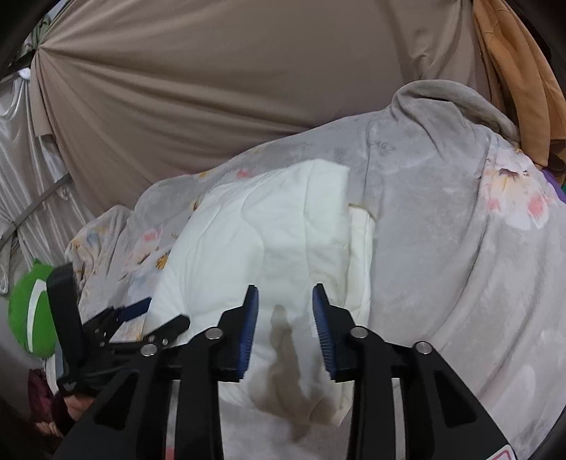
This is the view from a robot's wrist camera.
Query: Which sits closer to the camera, the point at (387, 74) or the point at (253, 138), in this frame?
Result: point at (387, 74)
Query: The point at (330, 233) or the point at (320, 95): which one is farther away from the camera?
Result: point at (320, 95)
Query: If I'm looking through this camera, how far away is the point at (382, 121)? (in cm)
Result: 44.4
Query: How far is the point at (320, 95) to the point at (327, 226)? (in cm)
Result: 49.8
Query: which one is more distant the point at (428, 247) or the point at (327, 226)
Result: point at (428, 247)
